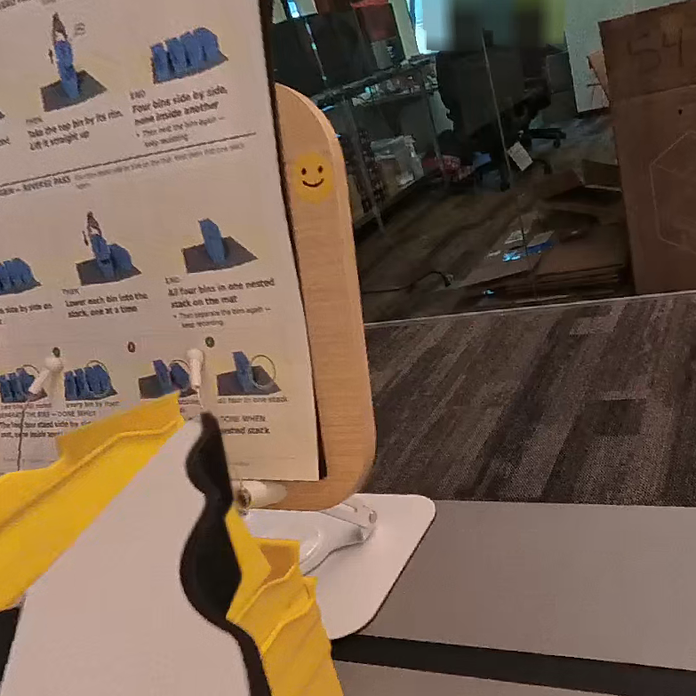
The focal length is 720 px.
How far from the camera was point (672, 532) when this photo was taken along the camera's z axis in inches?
18.44

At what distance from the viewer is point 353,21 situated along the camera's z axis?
16.670 feet

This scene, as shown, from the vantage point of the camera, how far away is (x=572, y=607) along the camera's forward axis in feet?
1.44

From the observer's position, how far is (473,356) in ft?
8.82

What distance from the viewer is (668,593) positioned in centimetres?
41.9

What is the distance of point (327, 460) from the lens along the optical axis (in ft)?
1.38

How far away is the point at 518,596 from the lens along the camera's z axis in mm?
466

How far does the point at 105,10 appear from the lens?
1.536 ft
